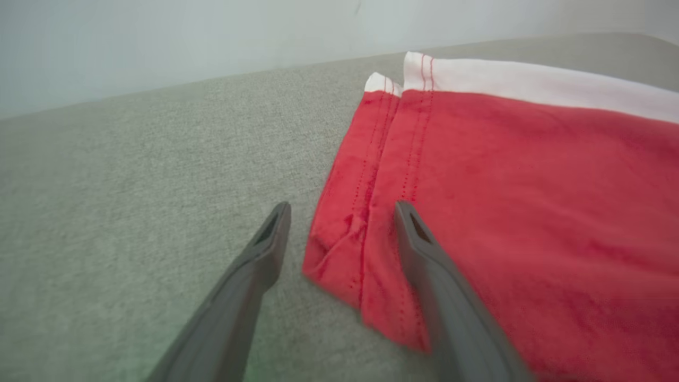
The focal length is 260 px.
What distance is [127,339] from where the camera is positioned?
0.271ft

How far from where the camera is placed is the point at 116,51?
0.307 meters

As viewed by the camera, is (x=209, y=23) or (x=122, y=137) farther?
(x=209, y=23)

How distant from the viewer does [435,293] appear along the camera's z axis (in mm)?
71

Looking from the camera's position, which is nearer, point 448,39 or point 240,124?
point 240,124

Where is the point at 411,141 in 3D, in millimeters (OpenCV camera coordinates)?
(41, -35, 147)

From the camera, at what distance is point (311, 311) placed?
0.303 ft

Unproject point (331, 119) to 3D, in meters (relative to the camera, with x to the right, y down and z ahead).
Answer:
(-0.005, -0.054, 0.167)

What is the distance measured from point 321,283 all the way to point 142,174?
0.110m

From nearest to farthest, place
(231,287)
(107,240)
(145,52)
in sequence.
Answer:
(231,287)
(107,240)
(145,52)

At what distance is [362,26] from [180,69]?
0.267 meters

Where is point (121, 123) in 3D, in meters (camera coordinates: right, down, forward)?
(-0.141, -0.052, 0.160)

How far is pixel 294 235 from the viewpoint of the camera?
111 mm

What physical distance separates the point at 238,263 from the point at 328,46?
0.397m

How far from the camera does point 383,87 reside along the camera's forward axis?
0.187 meters

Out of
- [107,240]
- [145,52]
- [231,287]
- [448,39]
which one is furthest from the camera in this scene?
[448,39]

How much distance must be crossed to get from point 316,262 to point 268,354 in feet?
0.113

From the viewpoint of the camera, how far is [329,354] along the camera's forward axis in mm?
84

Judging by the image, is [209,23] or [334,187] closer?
[334,187]

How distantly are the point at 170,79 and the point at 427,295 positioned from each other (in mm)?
428

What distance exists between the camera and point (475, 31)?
17.01 inches

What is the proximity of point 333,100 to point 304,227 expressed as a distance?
0.110 meters

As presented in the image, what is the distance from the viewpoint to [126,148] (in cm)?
14.3
